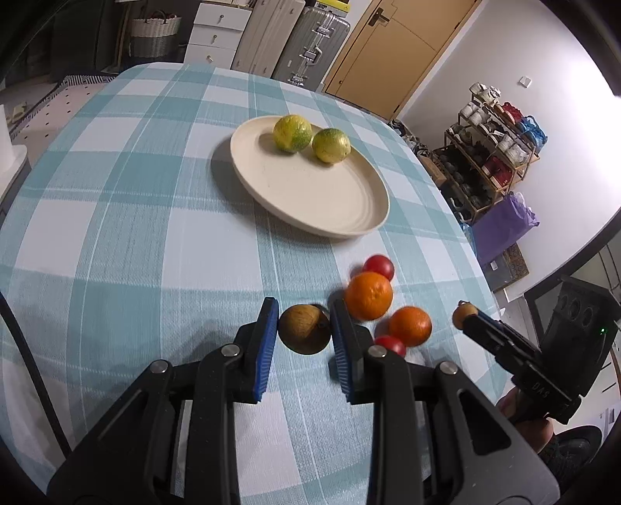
Operator: How far is point (x=173, y=178) from me, looking through this camera?
Robot: Approximately 0.20m.
Operator: What depth does the camera see point (x=447, y=168) at?
Robot: Approximately 1.49m.
Operator: Now find how far point (x=173, y=178) is from point (x=406, y=109).
Robot: Approximately 2.67m.
Operator: If you measured from the camera, would point (x=224, y=331) or point (x=315, y=152) be closer?
Robot: Point (x=224, y=331).
Operator: Am I right that point (x=318, y=58) is closer to the camera than point (x=406, y=109), or not?
Robot: Yes.
Operator: Checking: how far is point (x=254, y=62) from my camera right now?
Robot: Approximately 1.23m.
